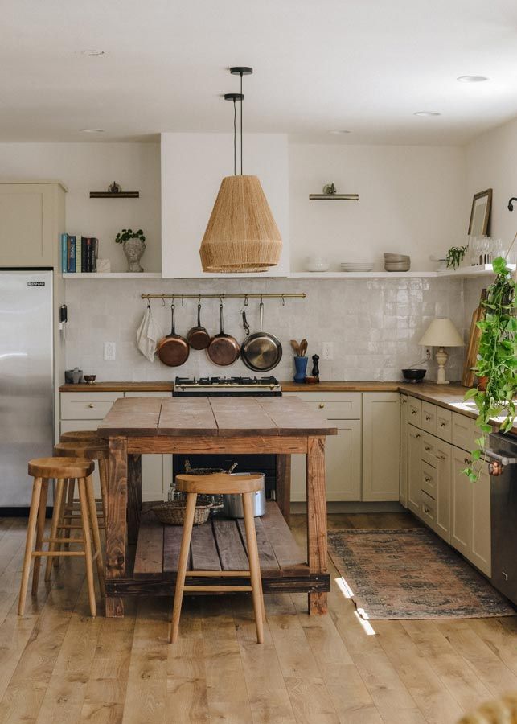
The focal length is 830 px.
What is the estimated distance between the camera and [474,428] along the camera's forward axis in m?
4.50

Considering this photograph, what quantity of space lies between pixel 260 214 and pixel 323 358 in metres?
2.73

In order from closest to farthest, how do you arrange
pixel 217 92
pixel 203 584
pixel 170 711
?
pixel 170 711, pixel 203 584, pixel 217 92

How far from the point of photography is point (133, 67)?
444cm

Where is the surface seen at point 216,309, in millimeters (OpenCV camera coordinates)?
(-329, -414, 6555)

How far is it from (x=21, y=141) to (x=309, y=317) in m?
2.59

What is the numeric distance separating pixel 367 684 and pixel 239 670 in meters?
0.51

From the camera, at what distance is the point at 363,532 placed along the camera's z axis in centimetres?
561

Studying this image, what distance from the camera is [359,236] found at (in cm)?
662

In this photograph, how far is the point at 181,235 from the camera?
241 inches

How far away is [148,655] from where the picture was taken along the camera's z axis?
3.48 m

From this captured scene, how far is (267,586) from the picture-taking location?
154 inches

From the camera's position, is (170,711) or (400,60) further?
(400,60)

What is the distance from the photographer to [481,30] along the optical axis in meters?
3.85

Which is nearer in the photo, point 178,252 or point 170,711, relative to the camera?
point 170,711

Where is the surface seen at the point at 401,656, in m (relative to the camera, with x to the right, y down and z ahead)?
(0.60, 1.23, 3.50)

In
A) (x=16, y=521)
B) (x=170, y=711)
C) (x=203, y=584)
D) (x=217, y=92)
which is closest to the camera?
(x=170, y=711)

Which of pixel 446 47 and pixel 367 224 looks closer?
pixel 446 47

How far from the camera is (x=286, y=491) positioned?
16.8ft

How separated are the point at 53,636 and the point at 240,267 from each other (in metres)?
1.96

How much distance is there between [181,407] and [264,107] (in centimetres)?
205

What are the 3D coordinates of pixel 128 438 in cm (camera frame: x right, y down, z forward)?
(-60, 35, 385)

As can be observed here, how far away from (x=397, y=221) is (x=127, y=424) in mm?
3499
